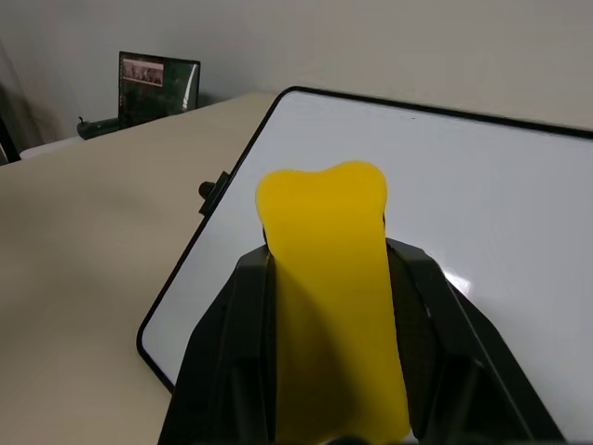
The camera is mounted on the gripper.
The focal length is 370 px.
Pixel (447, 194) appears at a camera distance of 16.5 cm.
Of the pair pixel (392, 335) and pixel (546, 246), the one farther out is pixel (546, 246).
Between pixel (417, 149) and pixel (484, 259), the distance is 6.2 cm.
